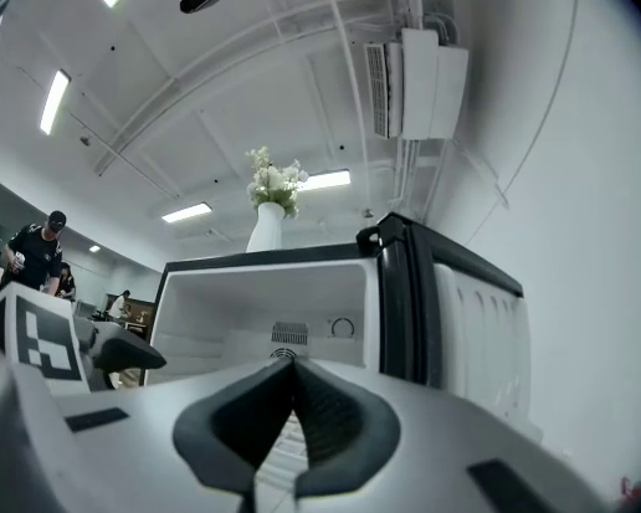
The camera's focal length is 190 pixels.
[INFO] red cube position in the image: can't see any red cube
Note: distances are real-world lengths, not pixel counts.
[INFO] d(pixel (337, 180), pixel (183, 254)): 4.48 m
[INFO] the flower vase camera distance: 0.50 m
